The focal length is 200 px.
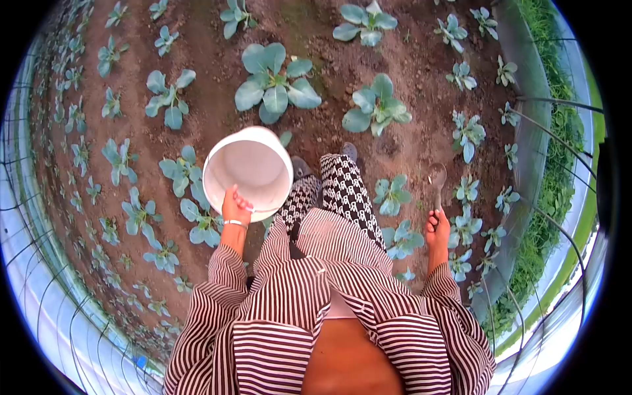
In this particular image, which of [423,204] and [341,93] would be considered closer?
[341,93]

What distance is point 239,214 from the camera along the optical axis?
1.558 feet

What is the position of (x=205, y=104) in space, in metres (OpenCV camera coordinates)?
(-0.617, -0.524, 1.076)

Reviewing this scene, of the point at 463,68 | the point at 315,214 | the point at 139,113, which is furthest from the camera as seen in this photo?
the point at 139,113

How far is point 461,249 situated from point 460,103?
124.7cm

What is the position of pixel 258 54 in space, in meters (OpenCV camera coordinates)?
(-0.230, -0.665, 0.823)

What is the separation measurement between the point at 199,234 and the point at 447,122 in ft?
5.99

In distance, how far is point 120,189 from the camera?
121.2cm

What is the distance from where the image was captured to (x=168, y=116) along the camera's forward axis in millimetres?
958

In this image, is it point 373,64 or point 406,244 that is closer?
point 373,64

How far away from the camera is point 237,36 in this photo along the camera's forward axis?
0.88 m

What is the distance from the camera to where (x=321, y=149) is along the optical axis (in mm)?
1195

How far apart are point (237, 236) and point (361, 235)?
305 mm

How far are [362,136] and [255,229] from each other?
0.96m

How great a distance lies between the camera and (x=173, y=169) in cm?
104.0

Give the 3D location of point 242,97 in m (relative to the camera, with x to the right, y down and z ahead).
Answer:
(-0.309, -0.451, 0.904)

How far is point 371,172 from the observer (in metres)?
1.20

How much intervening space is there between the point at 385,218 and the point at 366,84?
0.87 meters

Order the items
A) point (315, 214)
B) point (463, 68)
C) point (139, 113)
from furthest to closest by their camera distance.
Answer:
point (139, 113) > point (463, 68) > point (315, 214)

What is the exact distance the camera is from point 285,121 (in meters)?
1.08

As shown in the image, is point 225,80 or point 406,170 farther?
point 406,170

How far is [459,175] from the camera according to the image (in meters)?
1.10

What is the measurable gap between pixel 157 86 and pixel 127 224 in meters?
1.04
